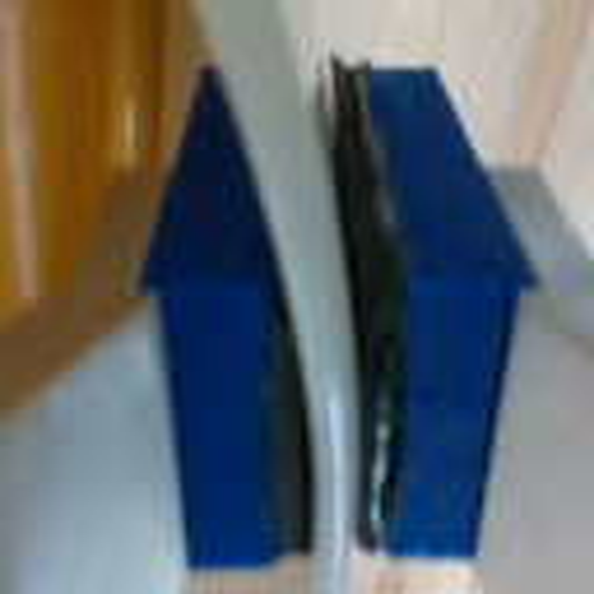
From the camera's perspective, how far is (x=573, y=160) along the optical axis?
408mm

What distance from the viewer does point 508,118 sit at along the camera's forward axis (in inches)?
15.40

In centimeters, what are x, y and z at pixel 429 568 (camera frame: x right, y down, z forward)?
(13.8, 21.6, 60.9)

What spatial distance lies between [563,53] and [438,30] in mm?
85

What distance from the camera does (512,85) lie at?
38.1 cm

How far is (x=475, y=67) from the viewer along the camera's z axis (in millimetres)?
374

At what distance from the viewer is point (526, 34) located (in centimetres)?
36.7

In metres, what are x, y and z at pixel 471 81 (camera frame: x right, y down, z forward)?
(0.113, -0.105, 0.378)

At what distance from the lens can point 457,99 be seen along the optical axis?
38.2cm

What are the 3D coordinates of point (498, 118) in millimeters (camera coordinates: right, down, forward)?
(136, -90, 391)

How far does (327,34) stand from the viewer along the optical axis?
0.36 meters

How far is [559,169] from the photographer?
411mm

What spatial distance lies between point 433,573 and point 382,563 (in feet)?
0.19

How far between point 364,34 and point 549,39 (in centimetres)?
12.0

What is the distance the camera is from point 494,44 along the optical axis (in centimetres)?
36.8
